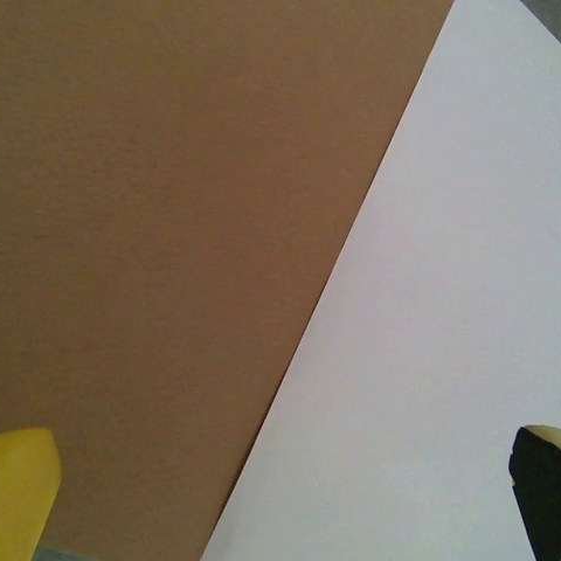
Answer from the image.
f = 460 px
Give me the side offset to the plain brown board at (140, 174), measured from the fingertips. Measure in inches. left by 1.9
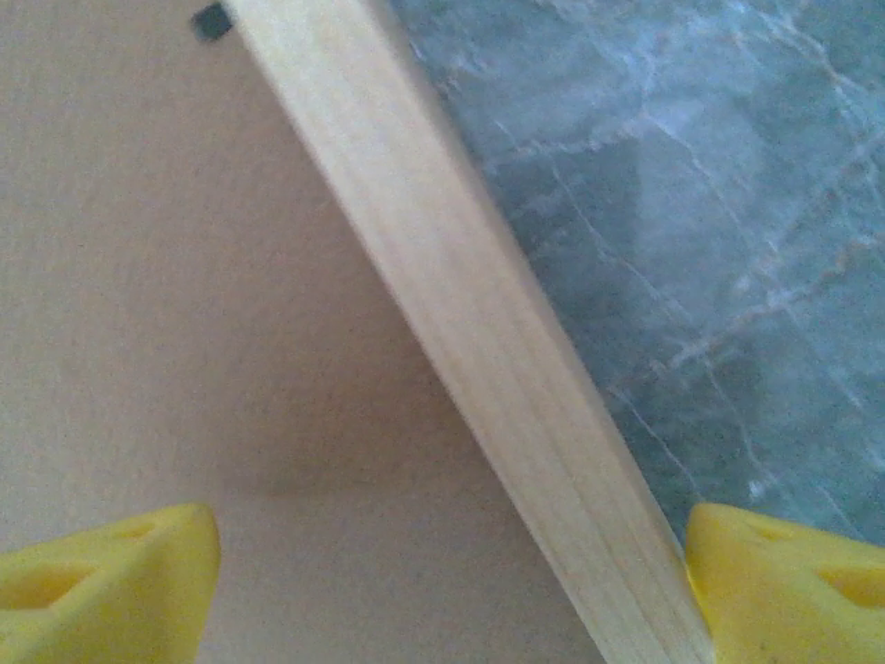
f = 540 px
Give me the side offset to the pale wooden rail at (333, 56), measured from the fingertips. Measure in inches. left by 0.7
